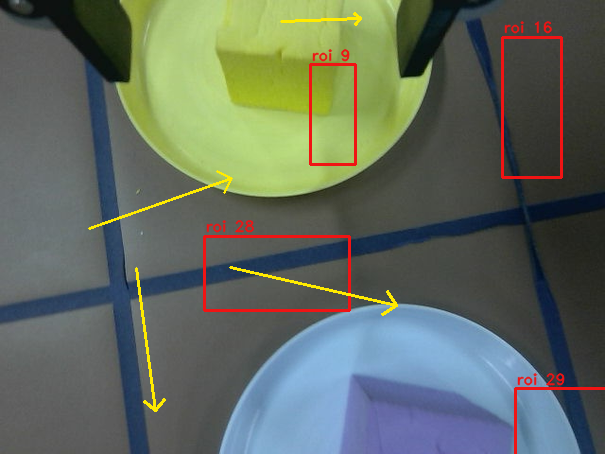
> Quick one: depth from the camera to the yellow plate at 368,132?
About 27.4 centimeters.
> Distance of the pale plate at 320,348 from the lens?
I'd say 25.1 centimeters.
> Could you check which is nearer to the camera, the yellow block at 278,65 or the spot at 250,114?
The yellow block at 278,65.
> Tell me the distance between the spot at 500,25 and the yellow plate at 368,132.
About 12.1 centimeters, straight-line.
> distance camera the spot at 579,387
It's roughly 25.2 centimeters from the lens.
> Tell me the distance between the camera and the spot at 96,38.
The camera is 12.0 centimeters from the spot at 96,38.
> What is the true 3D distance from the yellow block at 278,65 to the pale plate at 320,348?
They're about 15.9 centimeters apart.
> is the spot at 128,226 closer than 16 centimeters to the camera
No
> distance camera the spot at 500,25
It's 29.2 centimeters away.
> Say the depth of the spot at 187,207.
About 27.3 centimeters.
